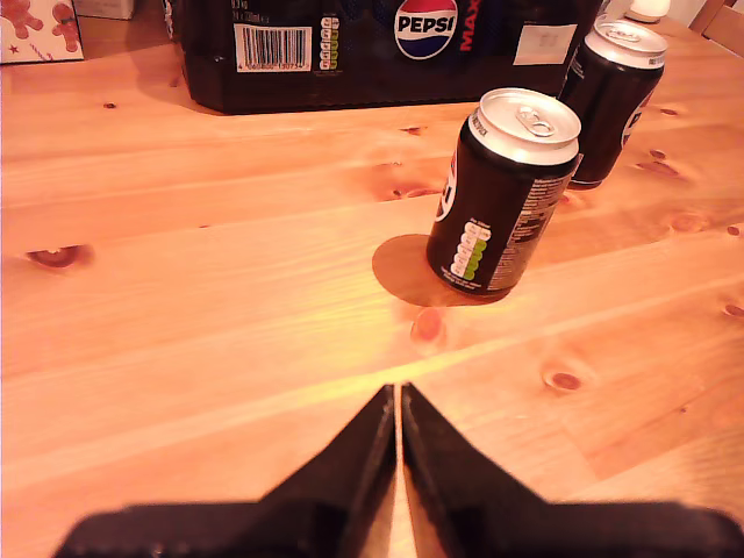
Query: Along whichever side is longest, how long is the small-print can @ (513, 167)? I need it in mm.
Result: 120 millimetres.
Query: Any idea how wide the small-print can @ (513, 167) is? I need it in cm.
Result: 6.1 centimetres.
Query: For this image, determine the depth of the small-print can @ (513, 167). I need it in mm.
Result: 264 millimetres.
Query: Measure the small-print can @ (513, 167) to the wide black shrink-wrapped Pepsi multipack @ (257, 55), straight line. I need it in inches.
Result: 9.9 inches.
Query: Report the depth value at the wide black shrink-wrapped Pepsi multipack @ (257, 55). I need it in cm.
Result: 41.2 centimetres.
